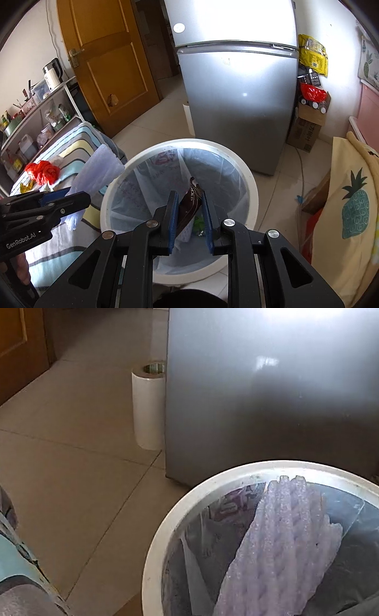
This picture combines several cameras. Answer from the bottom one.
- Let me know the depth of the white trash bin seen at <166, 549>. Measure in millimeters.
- 218 mm
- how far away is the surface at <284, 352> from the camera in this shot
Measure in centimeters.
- 56.1 cm
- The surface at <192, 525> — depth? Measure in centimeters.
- 25.2 cm
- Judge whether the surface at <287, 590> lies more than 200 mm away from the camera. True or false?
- false
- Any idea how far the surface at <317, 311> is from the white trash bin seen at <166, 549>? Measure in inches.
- 18.4 in
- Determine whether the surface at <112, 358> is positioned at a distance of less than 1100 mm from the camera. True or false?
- false
